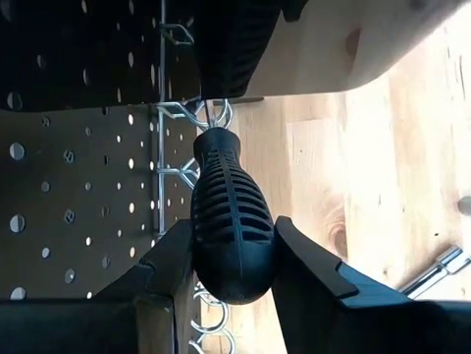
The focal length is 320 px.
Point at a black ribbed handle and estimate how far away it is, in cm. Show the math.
Pixel: (231, 217)
Opposite edges: (192, 217), (269, 213)
Size in the image = √((269 - 192)² + (217 - 213)²) = 77 px
Actual size ≈ 2.4 cm
Distance = focal length · actual size / size in the image = 320 · 2.4 / 77 = 10.0 cm
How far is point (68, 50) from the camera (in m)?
0.135
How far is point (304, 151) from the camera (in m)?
0.287
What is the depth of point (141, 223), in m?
0.196
